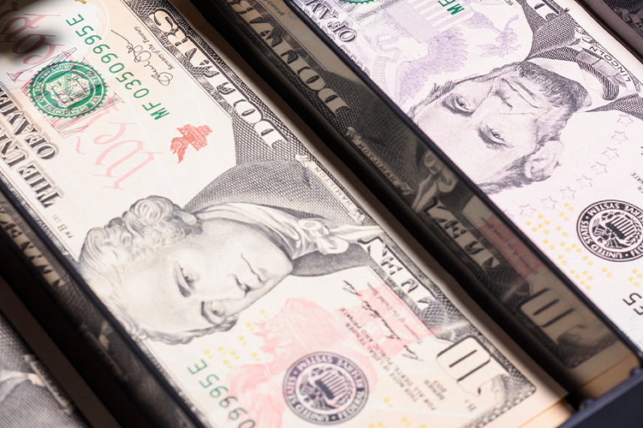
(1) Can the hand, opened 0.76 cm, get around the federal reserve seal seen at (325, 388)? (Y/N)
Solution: N
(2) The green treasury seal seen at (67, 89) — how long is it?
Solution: I'd say 1.7 cm.
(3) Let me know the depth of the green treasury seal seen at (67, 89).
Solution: Roughly 36.6 cm.
